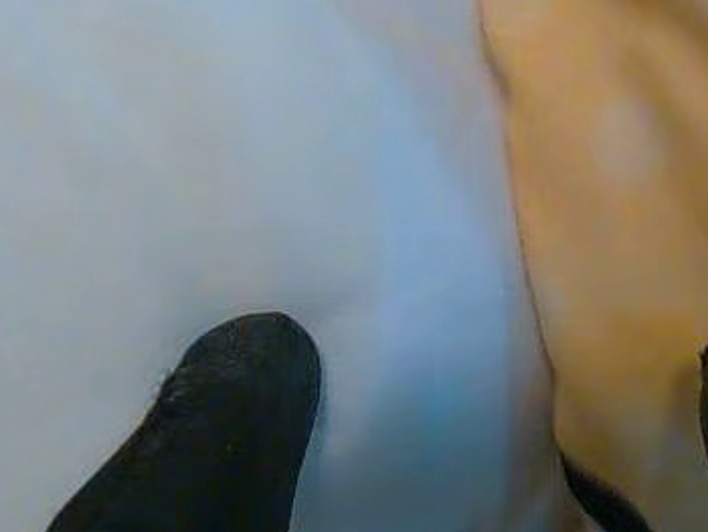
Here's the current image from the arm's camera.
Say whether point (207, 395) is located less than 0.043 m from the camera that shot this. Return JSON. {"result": false}
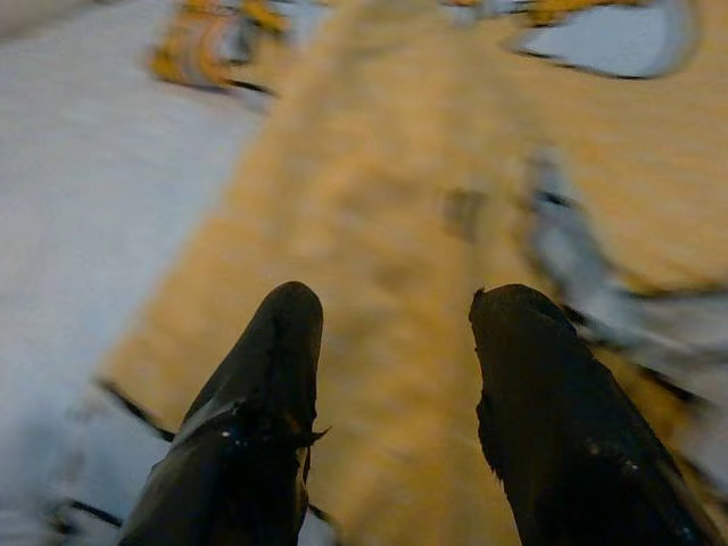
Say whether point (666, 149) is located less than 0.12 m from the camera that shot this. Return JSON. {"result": false}
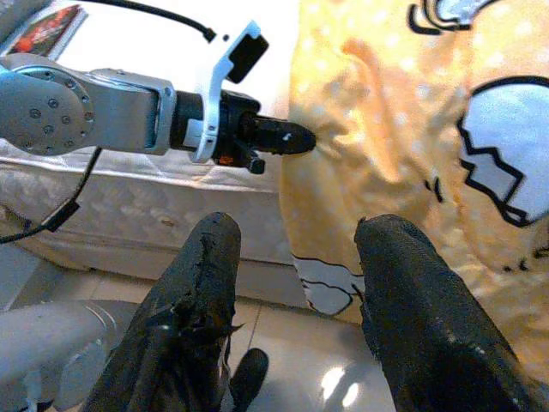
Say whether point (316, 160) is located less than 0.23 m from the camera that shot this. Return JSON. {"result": false}
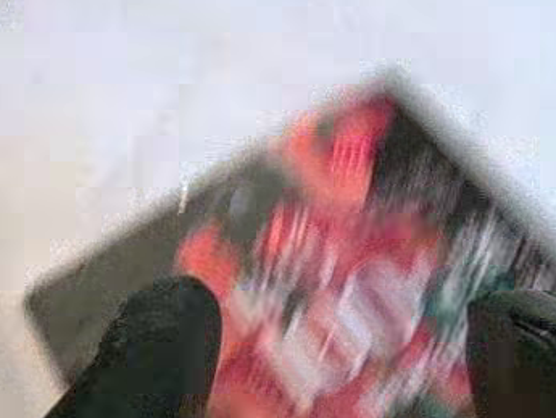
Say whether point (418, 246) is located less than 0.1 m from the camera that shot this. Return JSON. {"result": false}
